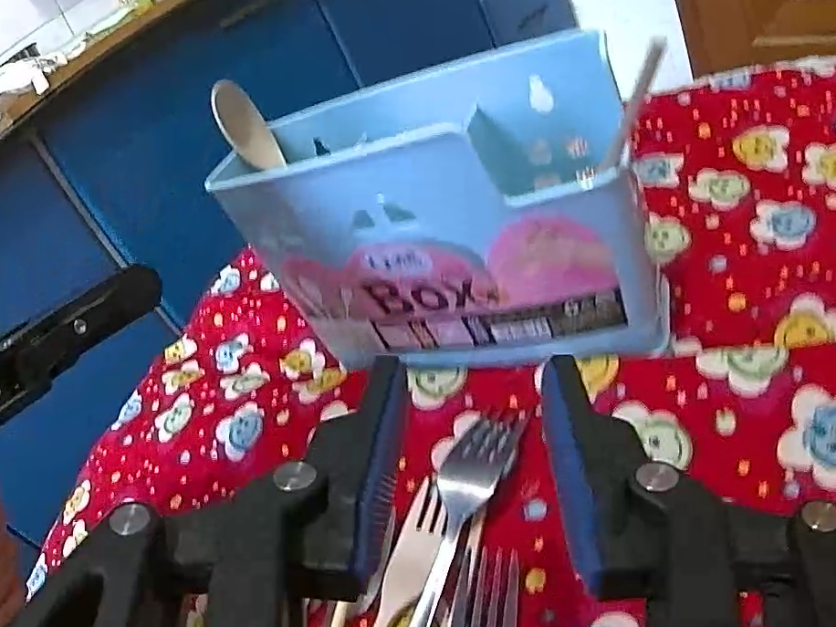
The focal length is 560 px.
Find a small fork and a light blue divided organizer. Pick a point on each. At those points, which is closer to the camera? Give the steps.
Small fork: at (486, 600), depth ≈ 17.6 cm
Light blue divided organizer: at (441, 220), depth ≈ 21.5 cm
Comparison: 17.6 < 21.5
Answer: small fork
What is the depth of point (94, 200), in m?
0.56
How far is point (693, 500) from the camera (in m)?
0.07
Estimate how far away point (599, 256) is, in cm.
21.6
